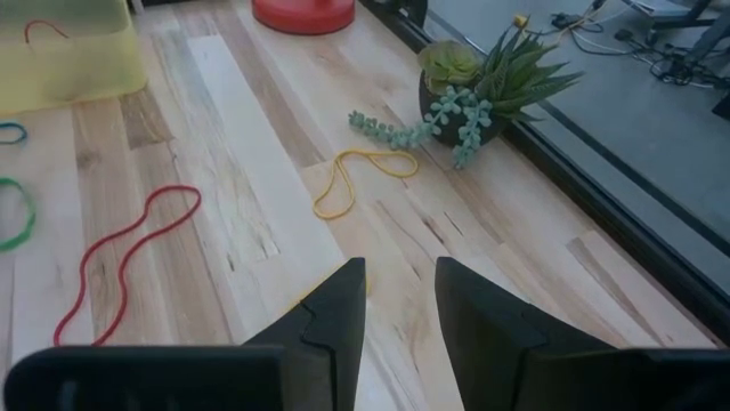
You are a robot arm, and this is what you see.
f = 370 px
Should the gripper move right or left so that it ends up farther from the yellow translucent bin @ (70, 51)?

Right

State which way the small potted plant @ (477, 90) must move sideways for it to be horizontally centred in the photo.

Left

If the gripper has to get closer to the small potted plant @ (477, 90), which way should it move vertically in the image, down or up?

Up

